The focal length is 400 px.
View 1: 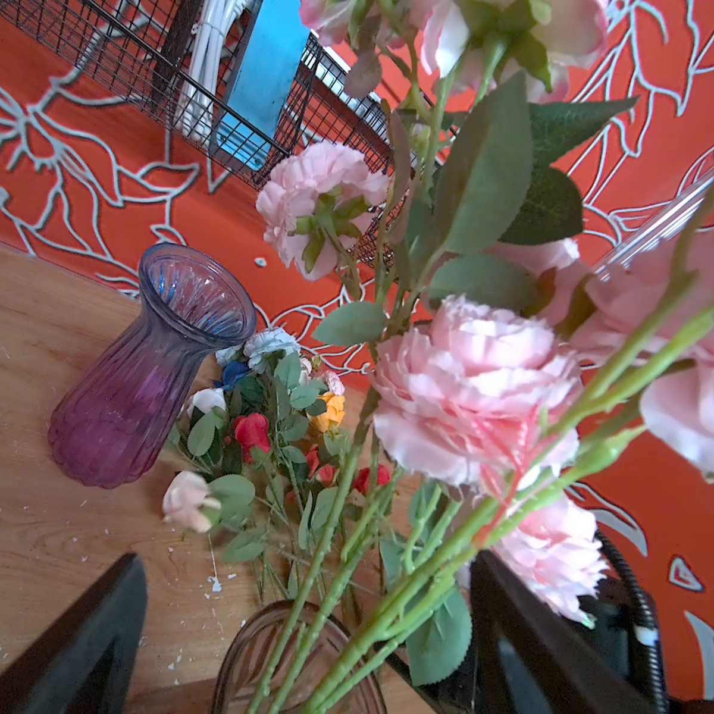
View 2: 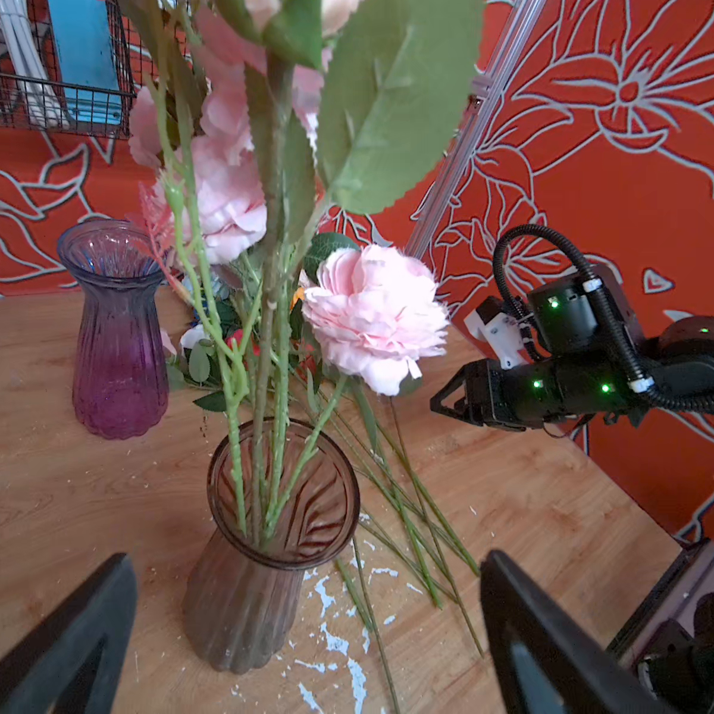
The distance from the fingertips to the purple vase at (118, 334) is 35.6 cm.
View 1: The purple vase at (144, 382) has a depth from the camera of 32.9 cm.
